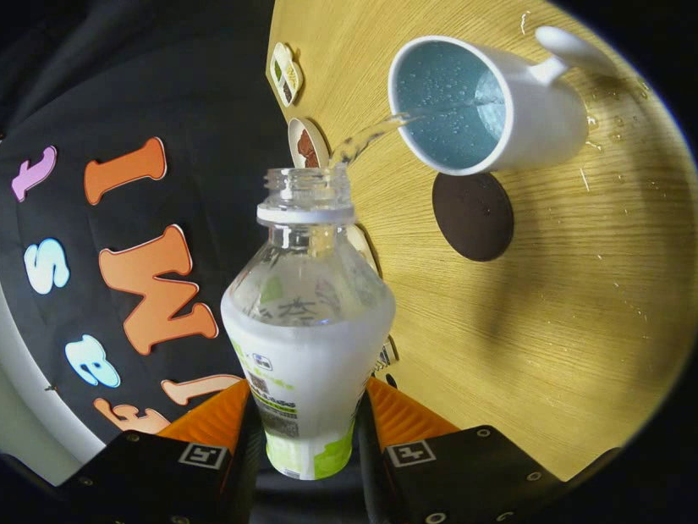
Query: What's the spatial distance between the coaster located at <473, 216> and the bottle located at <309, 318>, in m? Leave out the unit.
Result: 0.205
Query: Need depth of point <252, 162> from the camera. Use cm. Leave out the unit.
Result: 63.6
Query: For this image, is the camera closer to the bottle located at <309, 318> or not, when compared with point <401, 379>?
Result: Yes.
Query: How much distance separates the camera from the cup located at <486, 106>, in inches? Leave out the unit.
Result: 5.9
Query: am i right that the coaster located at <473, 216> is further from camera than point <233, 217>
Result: No.
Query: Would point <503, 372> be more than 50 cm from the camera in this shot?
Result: No.
